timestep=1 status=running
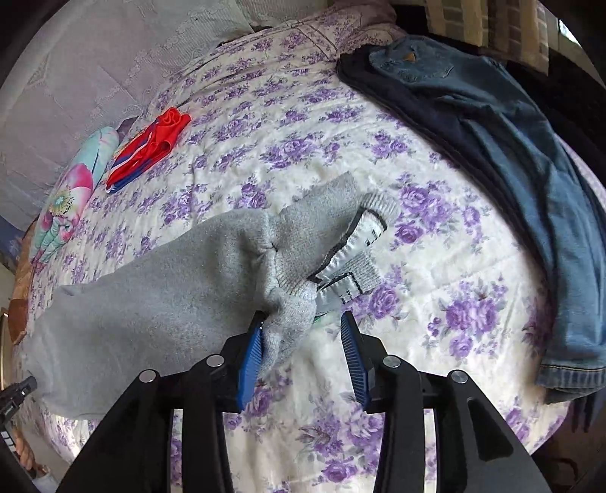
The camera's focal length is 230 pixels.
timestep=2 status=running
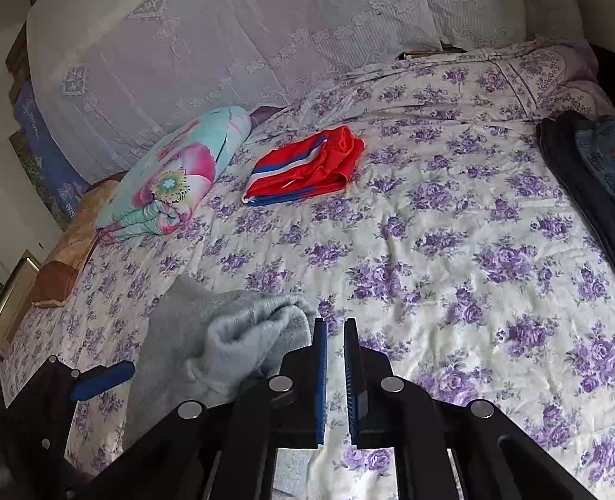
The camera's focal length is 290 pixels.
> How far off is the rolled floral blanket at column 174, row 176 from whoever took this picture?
23.6 in
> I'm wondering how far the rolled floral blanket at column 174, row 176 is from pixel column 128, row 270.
9.4 in
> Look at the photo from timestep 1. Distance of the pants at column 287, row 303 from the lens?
4.8 in
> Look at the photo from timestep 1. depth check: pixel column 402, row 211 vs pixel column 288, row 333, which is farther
Pixel column 402, row 211
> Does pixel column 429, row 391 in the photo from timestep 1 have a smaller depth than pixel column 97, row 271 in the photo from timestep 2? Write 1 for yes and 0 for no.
1
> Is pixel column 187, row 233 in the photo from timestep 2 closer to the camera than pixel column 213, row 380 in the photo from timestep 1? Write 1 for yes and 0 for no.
0
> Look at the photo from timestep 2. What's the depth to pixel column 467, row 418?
2.3 in
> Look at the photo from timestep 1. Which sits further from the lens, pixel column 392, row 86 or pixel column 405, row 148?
Pixel column 392, row 86
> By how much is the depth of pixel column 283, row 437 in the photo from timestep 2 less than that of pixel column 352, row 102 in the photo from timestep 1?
8.8 in
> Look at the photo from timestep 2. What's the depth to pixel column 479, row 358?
9.0 in
